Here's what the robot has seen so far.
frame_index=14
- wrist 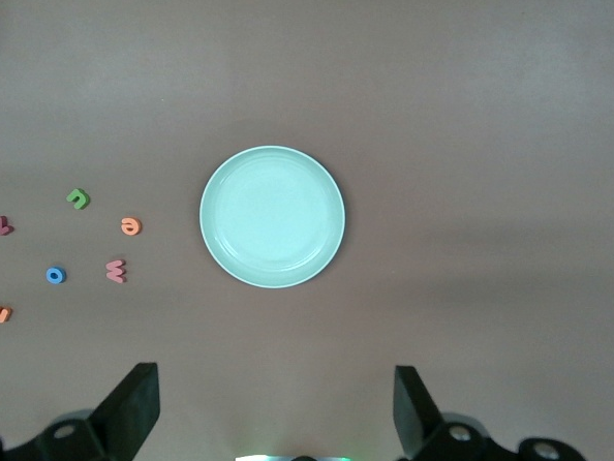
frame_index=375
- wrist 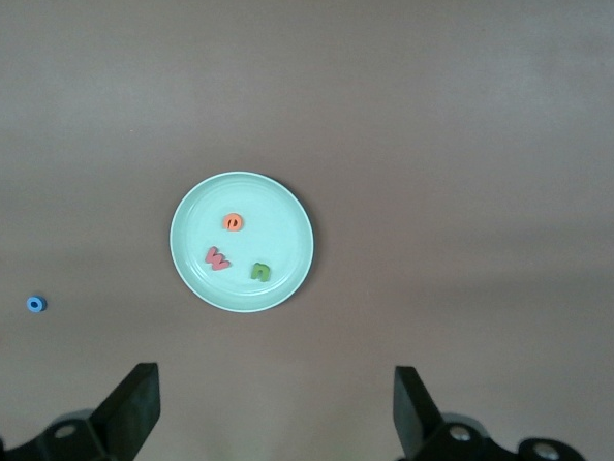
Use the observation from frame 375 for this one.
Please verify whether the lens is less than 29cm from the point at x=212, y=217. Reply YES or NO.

NO

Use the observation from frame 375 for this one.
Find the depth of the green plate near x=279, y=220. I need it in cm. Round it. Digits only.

55

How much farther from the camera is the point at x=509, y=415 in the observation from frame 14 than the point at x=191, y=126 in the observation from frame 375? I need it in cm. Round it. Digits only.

9

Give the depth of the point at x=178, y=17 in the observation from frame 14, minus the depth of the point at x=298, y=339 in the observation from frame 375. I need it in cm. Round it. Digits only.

-8

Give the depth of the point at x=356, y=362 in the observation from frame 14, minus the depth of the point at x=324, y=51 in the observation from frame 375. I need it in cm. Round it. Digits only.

11

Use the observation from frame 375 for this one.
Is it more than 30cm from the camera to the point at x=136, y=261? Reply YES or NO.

YES

